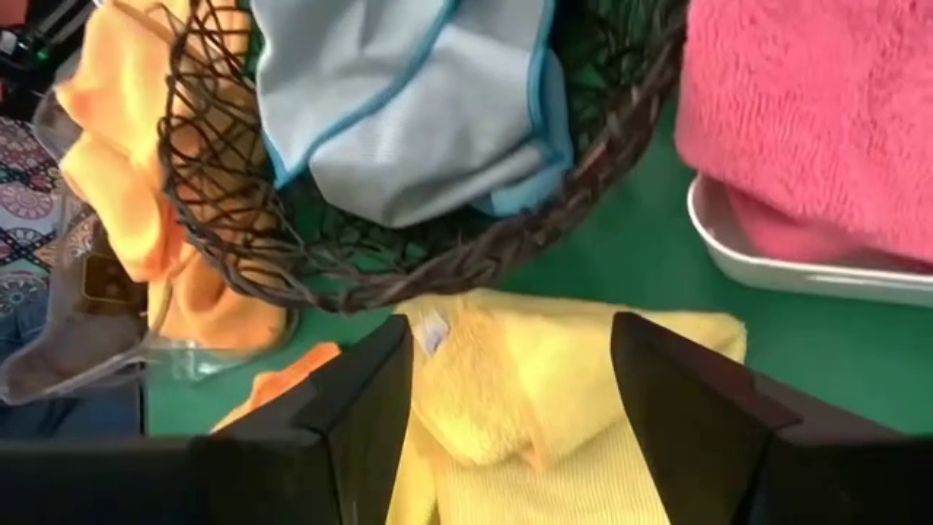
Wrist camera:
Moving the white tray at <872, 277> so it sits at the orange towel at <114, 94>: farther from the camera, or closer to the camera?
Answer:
farther
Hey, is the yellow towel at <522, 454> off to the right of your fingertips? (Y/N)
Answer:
Y
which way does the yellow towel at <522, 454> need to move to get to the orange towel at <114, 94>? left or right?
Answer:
left
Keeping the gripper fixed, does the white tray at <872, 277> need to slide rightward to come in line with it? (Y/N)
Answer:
N
